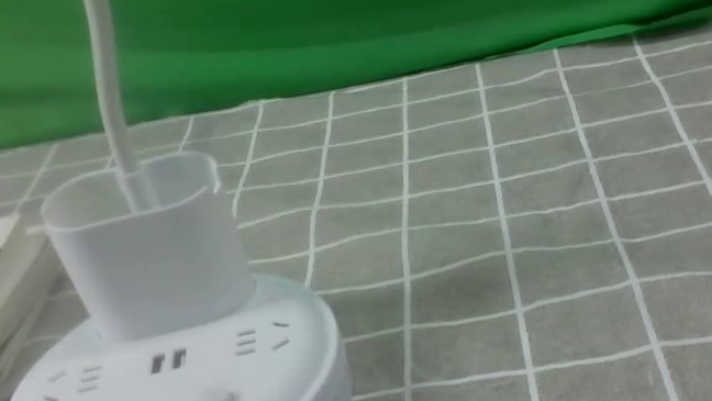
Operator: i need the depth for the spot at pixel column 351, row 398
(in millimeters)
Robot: 391 mm.
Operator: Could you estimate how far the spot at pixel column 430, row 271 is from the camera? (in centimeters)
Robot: 46.2 cm.
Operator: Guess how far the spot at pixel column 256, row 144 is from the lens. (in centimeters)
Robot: 62.9 cm.
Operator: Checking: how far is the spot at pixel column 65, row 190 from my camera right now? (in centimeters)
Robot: 40.7 cm.
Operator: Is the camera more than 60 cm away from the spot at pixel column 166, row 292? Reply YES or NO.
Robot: NO.
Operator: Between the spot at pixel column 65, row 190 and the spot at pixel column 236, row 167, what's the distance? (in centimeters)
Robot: 20.8 cm.
